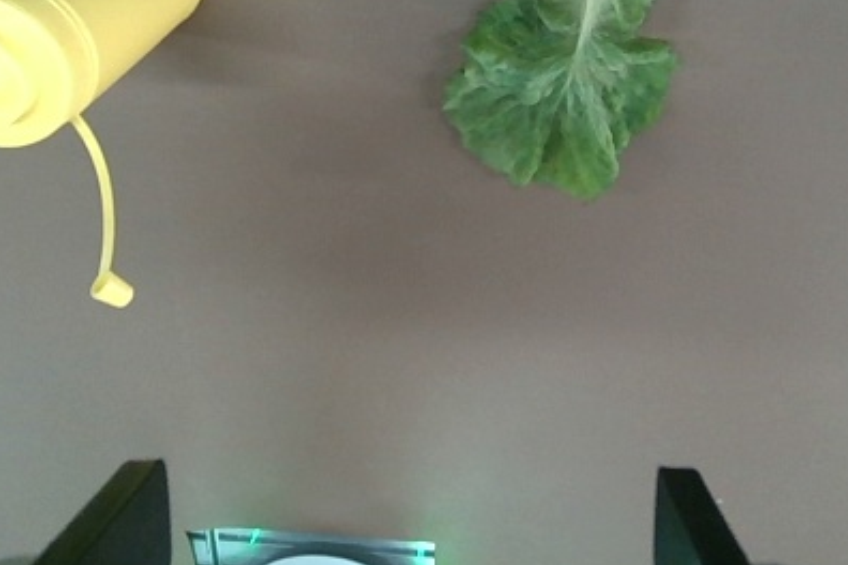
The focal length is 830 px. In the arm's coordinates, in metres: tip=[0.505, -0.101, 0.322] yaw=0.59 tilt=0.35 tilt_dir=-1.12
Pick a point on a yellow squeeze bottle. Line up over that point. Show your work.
Yellow squeeze bottle: pixel (9, 52)
Spot straight below the gripper: (476, 35)
Gap right in the picture ≈ -0.161 m
Gap up in the picture ≈ 0.039 m, ignoring height (the point only appears below the landing spot because of the viewpoint)
Picture right, in the arm's axes = (cos(yaw), sin(yaw)) = (cos(0.59), sin(0.59)) = (0.831, 0.556)
Picture up, in the arm's axes = (-sin(yaw), cos(yaw)) = (-0.556, 0.831)
Move = gap right × picture right + gap up × picture up = -0.161 × (0.831, 0.556) + 0.039 × (-0.556, 0.831) = (-0.155, -0.057) m
Goal = tip + move = (0.505, -0.101) + (-0.155, -0.057) = (0.350, -0.158) m
Length of the move = √((-0.155)² + (-0.057)²) = 0.165 m
Lined up before moving (within 0.02 m)? 0.165 ≥ 0.02, so no
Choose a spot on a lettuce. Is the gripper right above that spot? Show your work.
Lettuce: pixel (557, 86)
Spot straight below the gripper: (476, 35)
Gap right in the picture ≈ 0.045 m
Gap up in the picture ≈ -0.026 m
Picture right, in the arm's axes = (cos(yaw), sin(yaw)) = (cos(0.59), sin(0.59)) = (0.831, 0.556)
Picture up, in the arm's axes = (-sin(yaw), cos(yaw)) = (-0.556, 0.831)
Move = gap right × picture right + gap up × picture up = 0.045 × (0.831, 0.556) + (-0.026) × (-0.556, 0.831) = (0.052, 0.003) m
Goal = tip + move = (0.505, -0.101) + (0.052, 0.003) = (0.557, -0.098) m
Length of the move = √(0.052² + 0.003²) = 0.052 m
Lined up (within 0.02 m)? 0.052 ≥ 0.02, so no
